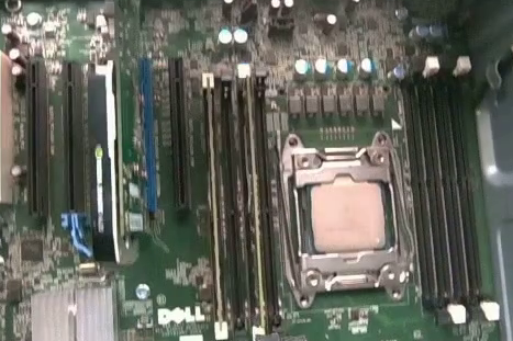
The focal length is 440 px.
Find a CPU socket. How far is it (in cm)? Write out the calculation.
Location: (346, 231)
Edge pixels: (339, 147), (351, 288)
Size in pixels = √((351 − 339)² + (288 − 147)²) = 142 px
Physical size ≈ 8.4 cm
Distance from the camera = focal length × physical size / size in pixels = 440 × 8.4 / 142 = 26.0 cm
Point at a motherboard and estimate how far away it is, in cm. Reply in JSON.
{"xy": [207, 182], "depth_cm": 25.7}
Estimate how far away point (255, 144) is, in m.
0.261
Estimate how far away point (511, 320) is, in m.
0.257
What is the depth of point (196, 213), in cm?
25.7
